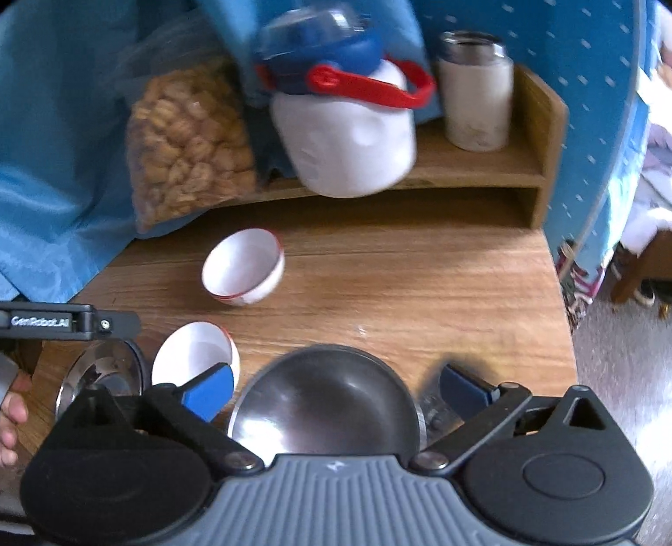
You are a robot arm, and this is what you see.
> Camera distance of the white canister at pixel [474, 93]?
About 23.0 centimeters.
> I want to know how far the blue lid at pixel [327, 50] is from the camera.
About 18.1 centimeters.
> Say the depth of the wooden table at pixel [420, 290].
About 28.6 centimeters.
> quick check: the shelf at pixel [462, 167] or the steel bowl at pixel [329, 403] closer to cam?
The steel bowl.
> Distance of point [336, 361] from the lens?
About 20.6 centimeters.
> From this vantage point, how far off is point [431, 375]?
About 23.5 centimeters.
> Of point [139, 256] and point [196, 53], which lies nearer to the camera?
Point [196, 53].
